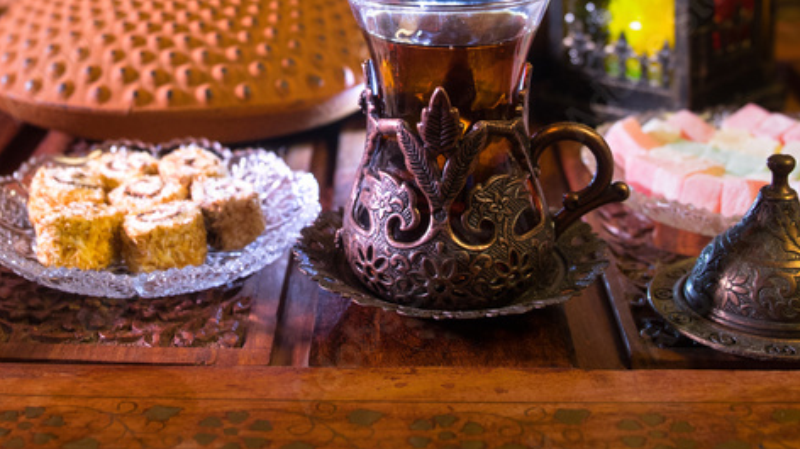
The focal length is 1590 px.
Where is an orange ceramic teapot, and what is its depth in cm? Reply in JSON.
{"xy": [155, 27], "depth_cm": 68.8}
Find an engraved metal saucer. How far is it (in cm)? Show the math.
Pixel: (541, 293)
Opposite edges: (300, 263), (602, 273)
Size in the image = sqrt((602 - 300)**2 + (273 - 263)**2) = 302 px
Physical size ~ 10.6 cm
Distance from the camera = focal length * physical size / size in the image = 1590 * 10.6 / 302 = 55.8 cm
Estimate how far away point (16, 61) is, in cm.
69.5
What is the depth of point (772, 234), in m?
0.521
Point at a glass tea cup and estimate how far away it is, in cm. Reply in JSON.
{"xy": [456, 143], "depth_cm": 53.0}
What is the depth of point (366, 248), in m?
0.543
